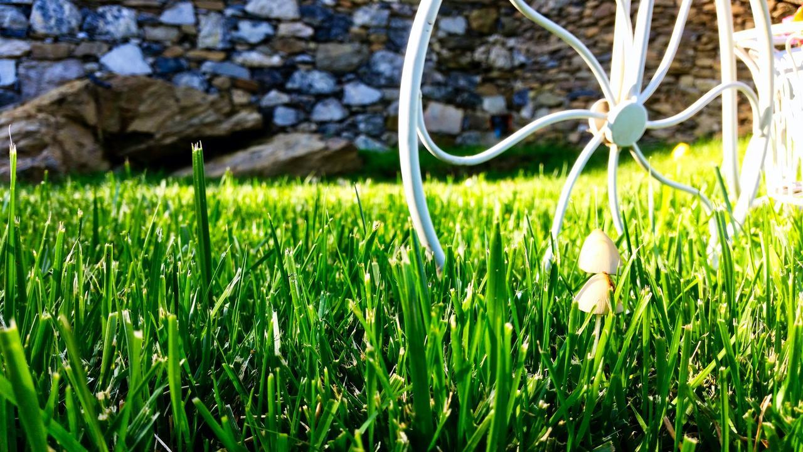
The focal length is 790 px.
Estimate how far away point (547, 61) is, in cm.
320.1
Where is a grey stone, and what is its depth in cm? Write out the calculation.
Location: (287, 157)
Opposite edges: (177, 173), (356, 152)
Apparent size = sqrt((356 - 177)**2 + (173 - 152)**2) = 180 px
Physical size ~ 58.0 cm
Depth = focal length * physical size / apparent size = 790 * 58.0 / 180 = 254.6 cm
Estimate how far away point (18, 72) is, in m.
2.59
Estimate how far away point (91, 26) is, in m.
2.67
